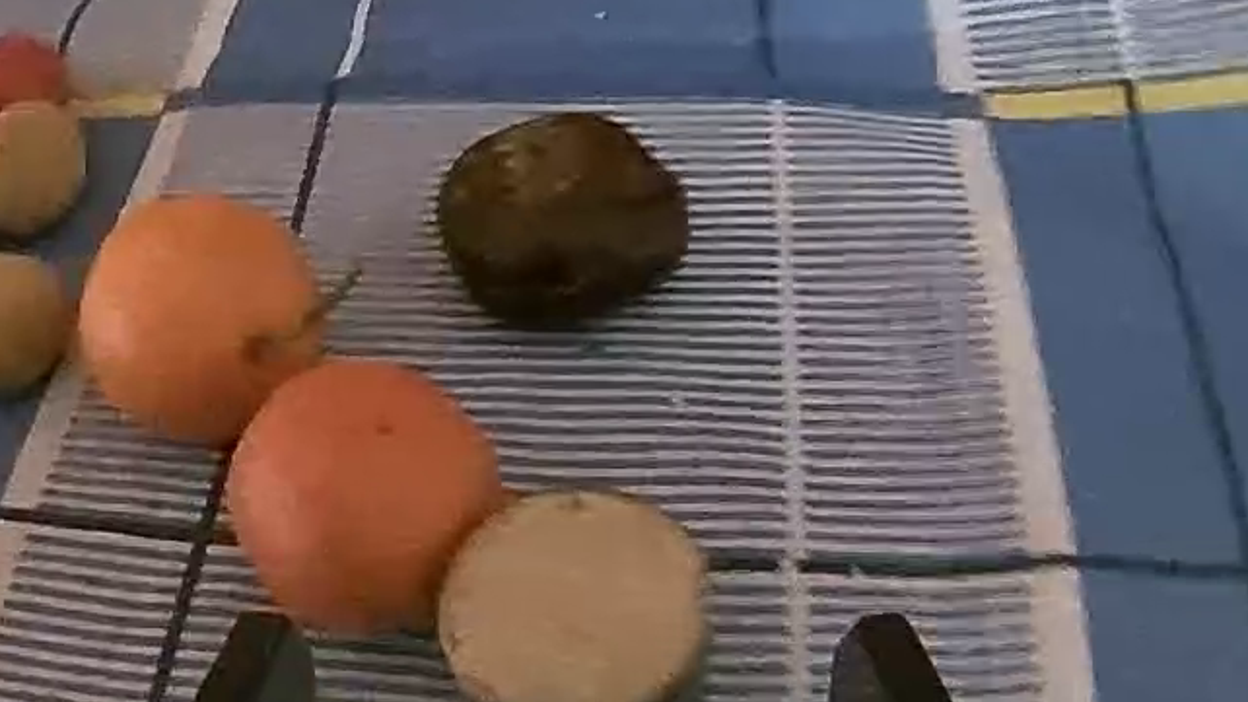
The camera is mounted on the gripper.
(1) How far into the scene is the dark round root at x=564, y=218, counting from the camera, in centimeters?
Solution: 19.8cm, roughly.
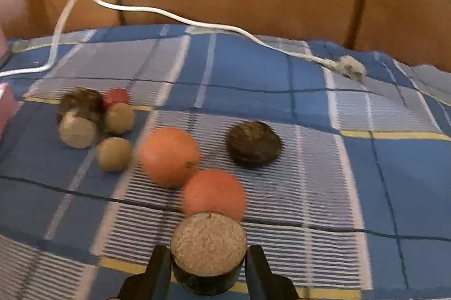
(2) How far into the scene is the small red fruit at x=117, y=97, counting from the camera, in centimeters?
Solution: 23.5cm, roughly.
